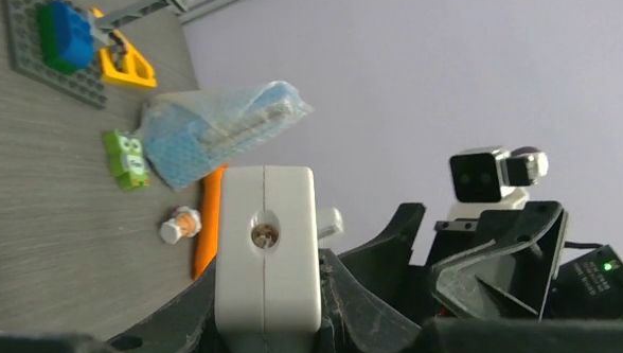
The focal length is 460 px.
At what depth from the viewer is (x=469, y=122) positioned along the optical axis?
846 millimetres

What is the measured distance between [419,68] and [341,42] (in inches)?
6.09

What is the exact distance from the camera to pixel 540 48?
2.726 feet

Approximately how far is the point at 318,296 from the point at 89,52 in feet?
1.559

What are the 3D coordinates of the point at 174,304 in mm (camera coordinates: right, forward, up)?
(-28, 91, -26)

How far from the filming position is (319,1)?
2.982ft

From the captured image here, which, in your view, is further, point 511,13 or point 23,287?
point 511,13

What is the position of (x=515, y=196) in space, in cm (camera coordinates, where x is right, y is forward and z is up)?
(15.8, 36.2, -1.6)

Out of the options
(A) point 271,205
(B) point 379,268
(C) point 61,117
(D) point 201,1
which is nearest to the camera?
(A) point 271,205

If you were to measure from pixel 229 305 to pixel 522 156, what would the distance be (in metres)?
0.333

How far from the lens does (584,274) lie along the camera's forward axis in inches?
13.50

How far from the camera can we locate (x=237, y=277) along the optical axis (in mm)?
87

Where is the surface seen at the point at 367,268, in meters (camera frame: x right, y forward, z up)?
(0.039, 0.328, -0.066)

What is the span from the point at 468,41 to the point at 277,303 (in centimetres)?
86.3

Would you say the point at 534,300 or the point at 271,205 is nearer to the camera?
the point at 271,205

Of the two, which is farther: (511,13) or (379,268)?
(511,13)

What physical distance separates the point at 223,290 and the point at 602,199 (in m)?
0.879

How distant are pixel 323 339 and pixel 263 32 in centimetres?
90.0

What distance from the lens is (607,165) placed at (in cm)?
80.1

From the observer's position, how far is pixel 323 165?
35.03 inches

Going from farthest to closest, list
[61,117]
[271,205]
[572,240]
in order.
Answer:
[572,240], [61,117], [271,205]

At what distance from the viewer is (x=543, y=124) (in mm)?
823

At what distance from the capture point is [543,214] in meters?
0.298
